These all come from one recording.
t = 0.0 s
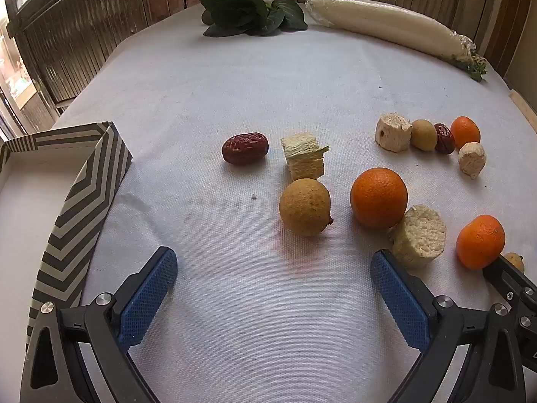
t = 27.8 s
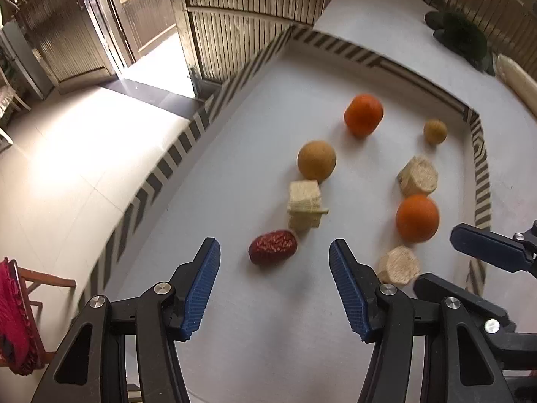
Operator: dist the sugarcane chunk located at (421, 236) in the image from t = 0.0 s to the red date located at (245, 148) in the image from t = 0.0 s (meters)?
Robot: About 0.110m
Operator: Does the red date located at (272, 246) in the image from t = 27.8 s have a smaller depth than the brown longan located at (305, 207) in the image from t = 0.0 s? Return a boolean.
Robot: False
